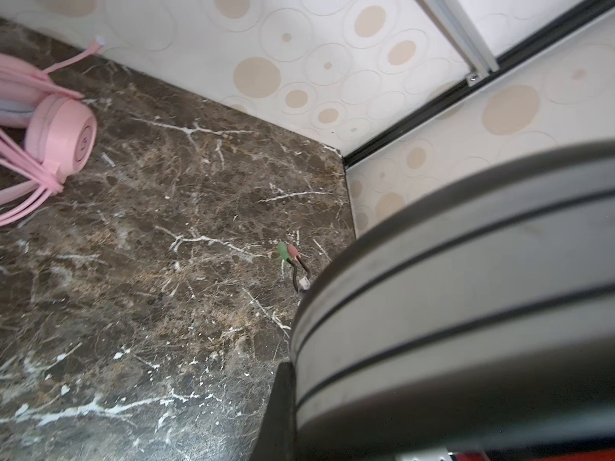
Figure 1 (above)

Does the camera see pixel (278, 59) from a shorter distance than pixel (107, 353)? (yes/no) No
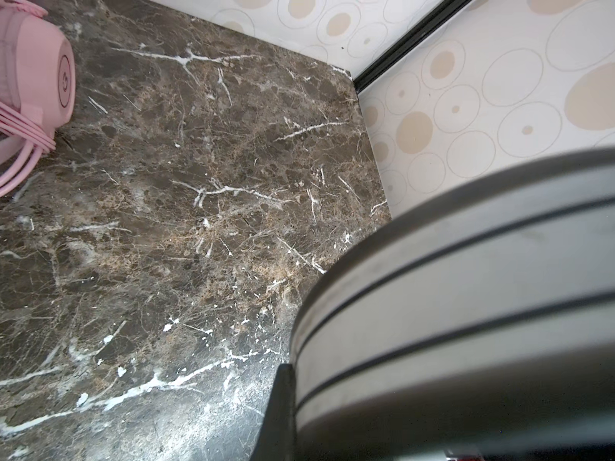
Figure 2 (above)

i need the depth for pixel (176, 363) About 34 centimetres
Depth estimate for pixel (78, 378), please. About 28 centimetres
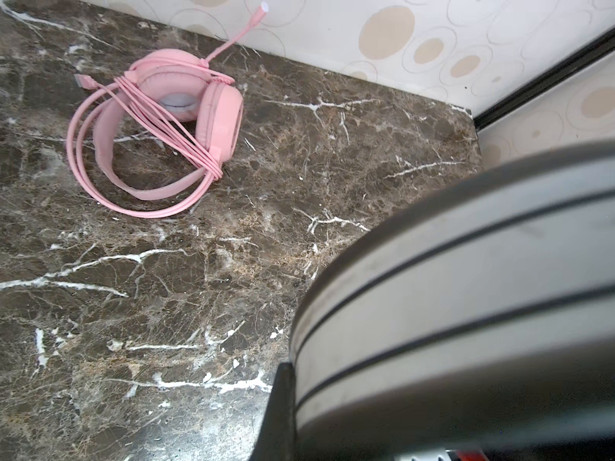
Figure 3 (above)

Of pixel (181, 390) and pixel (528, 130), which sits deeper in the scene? Pixel (528, 130)
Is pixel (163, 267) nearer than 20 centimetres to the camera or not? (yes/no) No
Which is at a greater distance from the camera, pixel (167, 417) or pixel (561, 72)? Pixel (561, 72)
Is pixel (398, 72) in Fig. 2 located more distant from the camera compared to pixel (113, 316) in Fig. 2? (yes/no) Yes
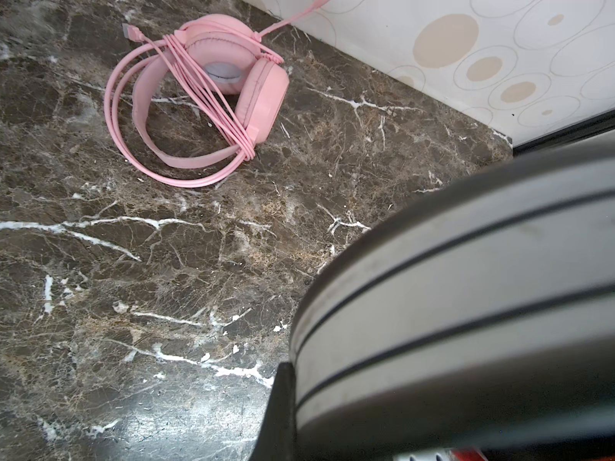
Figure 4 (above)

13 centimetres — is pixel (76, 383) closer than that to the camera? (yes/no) No
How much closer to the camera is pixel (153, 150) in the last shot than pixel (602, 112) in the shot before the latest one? 25 centimetres
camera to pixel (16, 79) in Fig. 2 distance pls About 23 centimetres
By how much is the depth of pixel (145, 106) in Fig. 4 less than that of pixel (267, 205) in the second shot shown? 16 centimetres
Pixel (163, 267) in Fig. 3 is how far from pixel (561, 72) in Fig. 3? About 90 centimetres
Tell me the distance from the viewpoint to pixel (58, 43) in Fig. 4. About 31 centimetres
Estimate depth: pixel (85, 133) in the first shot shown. About 36 centimetres
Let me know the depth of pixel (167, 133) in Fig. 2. About 39 centimetres
